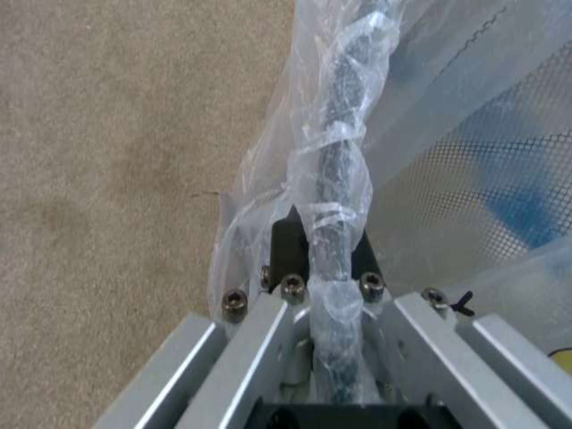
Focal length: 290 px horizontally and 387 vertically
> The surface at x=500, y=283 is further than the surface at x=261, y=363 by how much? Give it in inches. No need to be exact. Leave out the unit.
6
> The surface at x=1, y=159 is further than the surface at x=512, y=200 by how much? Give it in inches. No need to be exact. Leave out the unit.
5
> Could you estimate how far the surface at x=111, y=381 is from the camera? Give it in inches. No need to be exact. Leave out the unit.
12
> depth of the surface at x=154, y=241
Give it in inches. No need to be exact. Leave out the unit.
14
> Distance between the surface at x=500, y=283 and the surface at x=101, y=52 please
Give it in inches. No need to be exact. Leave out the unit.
19
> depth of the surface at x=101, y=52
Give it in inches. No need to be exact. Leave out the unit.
15
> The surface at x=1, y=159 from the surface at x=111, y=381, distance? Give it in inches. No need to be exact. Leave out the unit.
9
